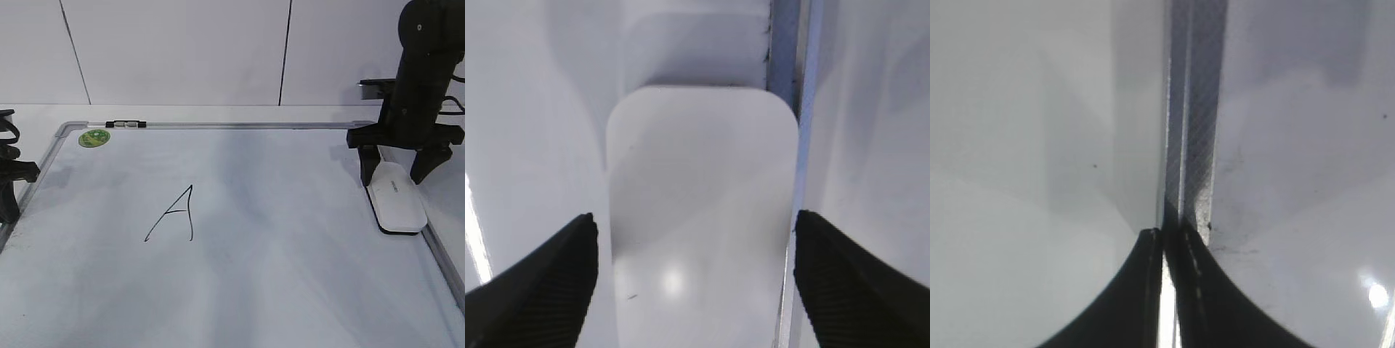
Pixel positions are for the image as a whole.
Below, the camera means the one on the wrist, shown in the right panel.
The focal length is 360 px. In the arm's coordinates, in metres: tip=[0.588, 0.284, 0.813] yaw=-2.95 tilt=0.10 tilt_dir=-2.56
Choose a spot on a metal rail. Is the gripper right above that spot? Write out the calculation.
Metal rail: pixel (1195, 108)
Spot straight below the gripper: (1168, 255)
Offset right in the image: about 0.007 m
Offset up in the image: about 0.052 m
Image right, in the arm's axes = (cos(yaw), sin(yaw)) = (cos(-2.95), sin(-2.95)) = (-0.982, -0.190)
Image up, in the arm's axes = (-sin(yaw), cos(yaw)) = (0.190, -0.982)
Move = offset right * image right + offset up * image up = 0.007 * (-0.982, -0.190) + 0.052 * (0.190, -0.982) = (0.003, -0.052) m
Goal = tip + move = (0.588, 0.284) + (0.003, -0.052) = (0.591, 0.232) m
Length of the move = sqrt(0.003^2 + (-0.052)^2) = 0.052 m
Lined up (within 0.02 m)? 0.052 >= 0.02, so no
